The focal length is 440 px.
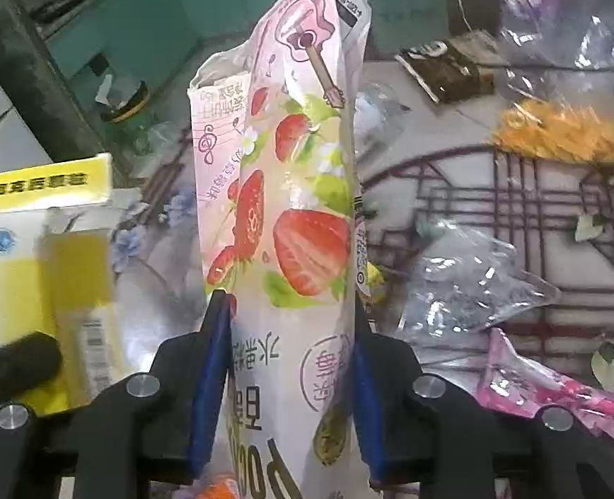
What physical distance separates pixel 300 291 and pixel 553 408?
6.0 centimetres

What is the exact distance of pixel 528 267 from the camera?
1.111 ft

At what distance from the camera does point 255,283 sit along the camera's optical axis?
0.101 m

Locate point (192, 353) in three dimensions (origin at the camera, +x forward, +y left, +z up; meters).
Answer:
(0.092, 0.025, -0.023)

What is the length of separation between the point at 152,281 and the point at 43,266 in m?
0.300

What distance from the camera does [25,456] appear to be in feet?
0.187

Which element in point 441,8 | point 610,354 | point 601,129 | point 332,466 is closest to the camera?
point 332,466

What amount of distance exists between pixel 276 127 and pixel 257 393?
65mm

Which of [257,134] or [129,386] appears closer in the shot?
[129,386]

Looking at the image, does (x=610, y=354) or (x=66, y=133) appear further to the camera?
(x=66, y=133)

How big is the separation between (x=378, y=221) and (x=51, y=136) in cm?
189.2

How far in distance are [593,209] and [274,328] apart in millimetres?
381

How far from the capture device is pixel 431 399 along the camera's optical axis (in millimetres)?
80

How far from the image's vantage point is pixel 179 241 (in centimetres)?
46.6

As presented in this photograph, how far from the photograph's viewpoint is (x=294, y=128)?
0.101 meters

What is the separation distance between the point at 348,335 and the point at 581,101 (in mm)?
401

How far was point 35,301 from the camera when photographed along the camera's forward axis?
0.141 m

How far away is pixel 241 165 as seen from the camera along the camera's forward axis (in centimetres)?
11.6

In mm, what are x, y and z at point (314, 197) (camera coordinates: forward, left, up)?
(96, -2, 11)

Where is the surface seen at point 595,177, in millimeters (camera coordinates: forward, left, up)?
(368, -296, 64)

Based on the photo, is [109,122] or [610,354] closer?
[610,354]

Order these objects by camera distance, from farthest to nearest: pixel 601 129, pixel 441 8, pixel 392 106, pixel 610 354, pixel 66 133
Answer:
pixel 66 133 > pixel 441 8 > pixel 392 106 > pixel 601 129 > pixel 610 354

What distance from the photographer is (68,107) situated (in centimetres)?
159.9
